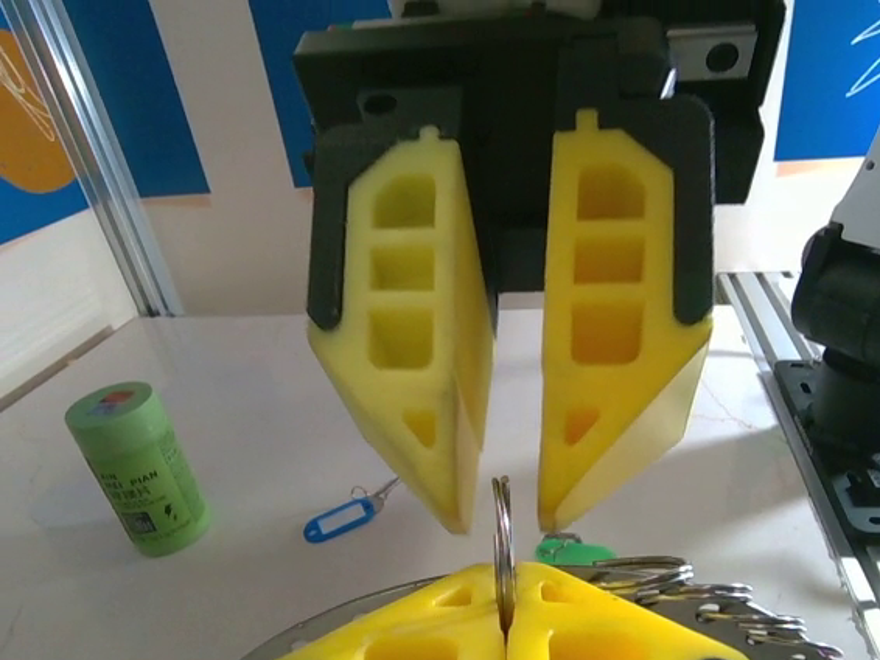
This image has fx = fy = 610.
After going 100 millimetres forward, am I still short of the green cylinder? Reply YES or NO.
YES.
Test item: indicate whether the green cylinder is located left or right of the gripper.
Left.
